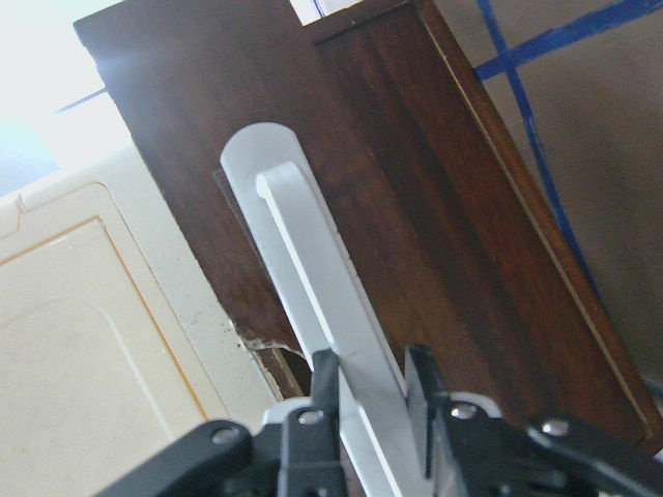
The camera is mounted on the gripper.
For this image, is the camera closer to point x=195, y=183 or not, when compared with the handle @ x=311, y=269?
no

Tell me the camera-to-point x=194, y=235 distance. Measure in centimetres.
around 19.3 cm

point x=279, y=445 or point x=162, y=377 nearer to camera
point x=279, y=445

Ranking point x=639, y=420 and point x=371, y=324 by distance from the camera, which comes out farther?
point x=639, y=420

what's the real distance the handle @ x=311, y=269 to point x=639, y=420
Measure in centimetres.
around 26.2 cm

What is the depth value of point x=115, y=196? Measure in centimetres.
around 27.9 cm

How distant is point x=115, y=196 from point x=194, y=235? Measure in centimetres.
around 11.4 cm

